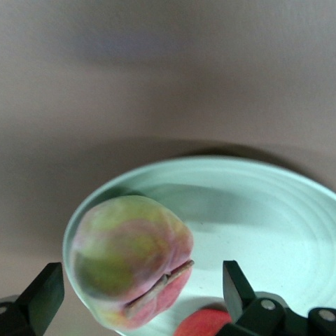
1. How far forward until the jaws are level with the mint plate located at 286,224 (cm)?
1.2
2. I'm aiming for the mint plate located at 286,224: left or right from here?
right
